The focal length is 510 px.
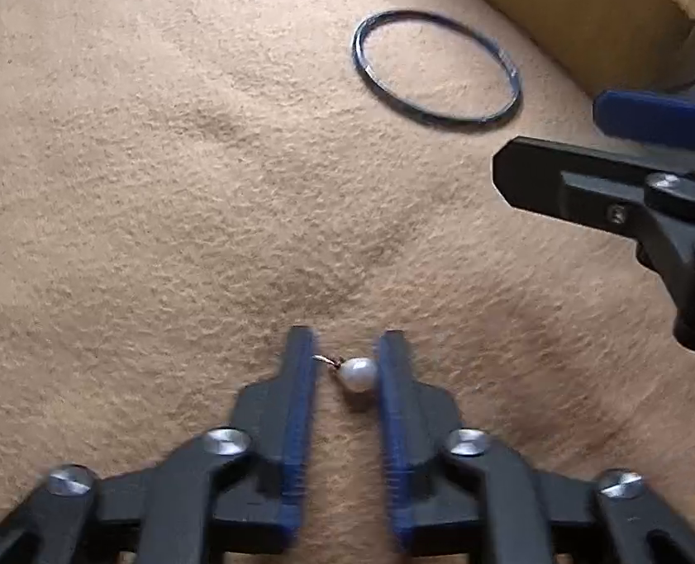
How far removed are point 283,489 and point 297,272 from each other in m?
0.069

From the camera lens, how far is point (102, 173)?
13.7 cm

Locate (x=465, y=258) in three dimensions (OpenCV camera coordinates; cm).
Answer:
(3.5, -0.6, 14.7)

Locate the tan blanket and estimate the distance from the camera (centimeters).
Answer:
(51,191), 13.1 centimeters

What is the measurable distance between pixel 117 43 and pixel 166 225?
87mm

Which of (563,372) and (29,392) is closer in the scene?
(29,392)

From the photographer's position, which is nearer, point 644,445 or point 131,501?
point 131,501

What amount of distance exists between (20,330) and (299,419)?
0.079m

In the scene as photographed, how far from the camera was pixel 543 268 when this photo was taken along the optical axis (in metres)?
0.151

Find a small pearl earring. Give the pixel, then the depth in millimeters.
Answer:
(359, 376), 121 millimeters

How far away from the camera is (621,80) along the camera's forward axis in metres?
0.180

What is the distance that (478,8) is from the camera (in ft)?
0.703

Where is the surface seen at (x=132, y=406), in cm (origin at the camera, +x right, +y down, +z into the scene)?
(-5.1, 3.1, 11.2)

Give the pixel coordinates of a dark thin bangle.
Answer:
[448, 118]

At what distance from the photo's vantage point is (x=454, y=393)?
0.421 feet

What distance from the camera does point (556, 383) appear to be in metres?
0.134

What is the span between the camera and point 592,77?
191 millimetres

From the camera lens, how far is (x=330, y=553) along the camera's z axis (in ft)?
0.348

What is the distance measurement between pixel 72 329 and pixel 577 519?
0.118 metres

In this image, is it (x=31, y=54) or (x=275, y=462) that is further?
(x=31, y=54)
